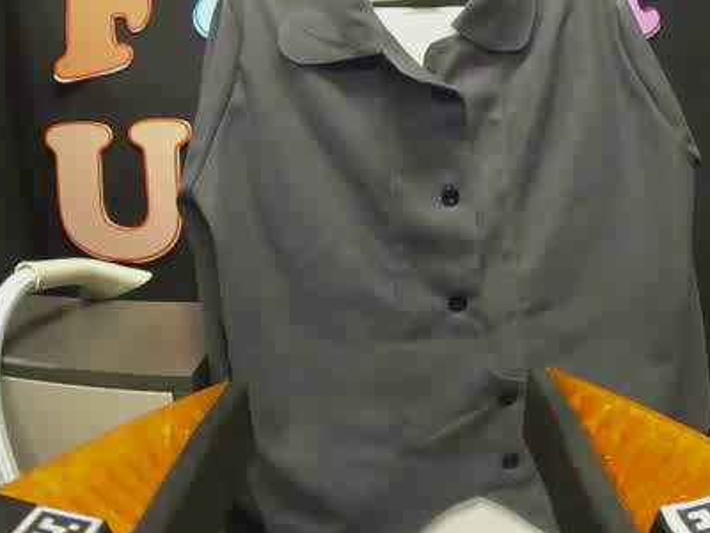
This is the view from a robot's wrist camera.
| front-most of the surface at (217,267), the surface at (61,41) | surface at (217,267) |
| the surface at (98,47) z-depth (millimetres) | 1035 |
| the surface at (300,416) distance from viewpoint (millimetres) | 468 |
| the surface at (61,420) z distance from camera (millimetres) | 470 |
